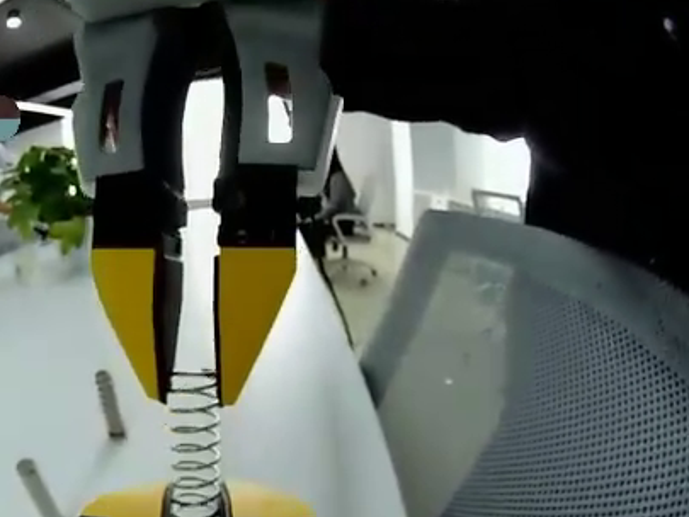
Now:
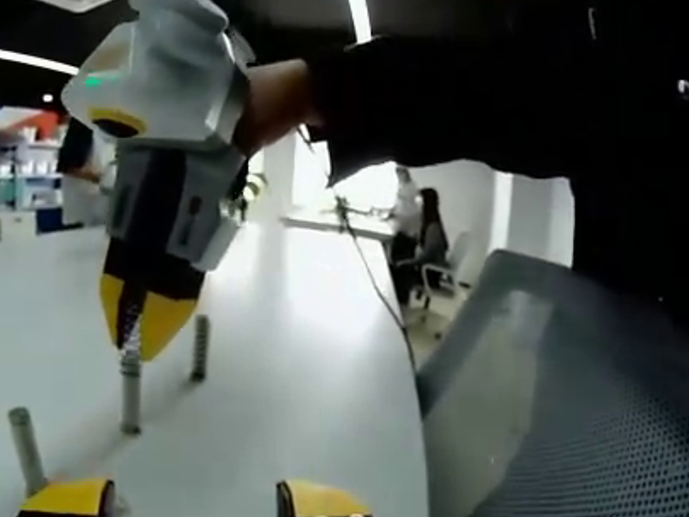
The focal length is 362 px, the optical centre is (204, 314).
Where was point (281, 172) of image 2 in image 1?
hidden
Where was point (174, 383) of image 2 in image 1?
[92, 450]
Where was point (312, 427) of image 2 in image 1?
[257, 470]
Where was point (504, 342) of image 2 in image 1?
[457, 317]
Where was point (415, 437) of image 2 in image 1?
[378, 448]
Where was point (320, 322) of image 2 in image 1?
hidden
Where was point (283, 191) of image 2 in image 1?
hidden
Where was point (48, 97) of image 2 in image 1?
out of view
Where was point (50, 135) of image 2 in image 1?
out of view
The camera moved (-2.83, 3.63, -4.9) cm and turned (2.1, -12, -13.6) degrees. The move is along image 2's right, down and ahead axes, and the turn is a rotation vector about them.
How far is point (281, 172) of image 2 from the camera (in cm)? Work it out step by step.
Same point in image 1: hidden, so can't triangulate
Depth ≈ 441.1 cm
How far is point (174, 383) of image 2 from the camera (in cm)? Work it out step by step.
Same point in image 1: (92, 450)
Lens distortion: too large to triangulate
Depth ≈ 31.5 cm
